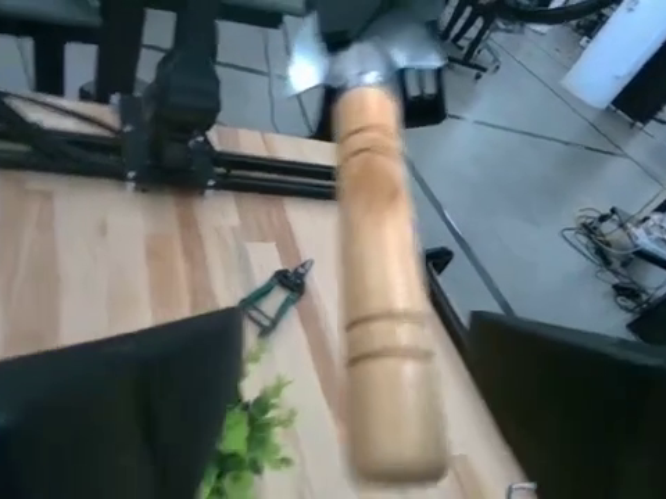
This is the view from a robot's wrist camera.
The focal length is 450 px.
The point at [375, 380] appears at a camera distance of 83 millimetres.
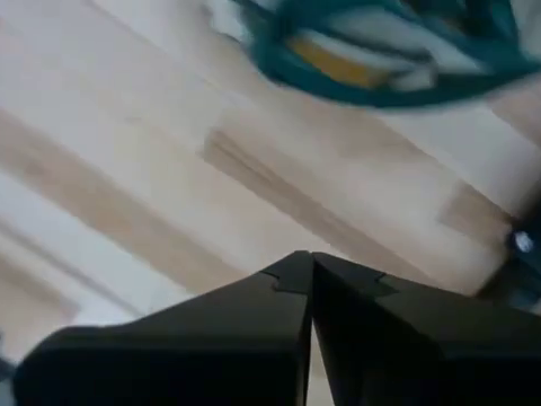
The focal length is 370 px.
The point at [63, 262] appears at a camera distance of 277 millimetres.
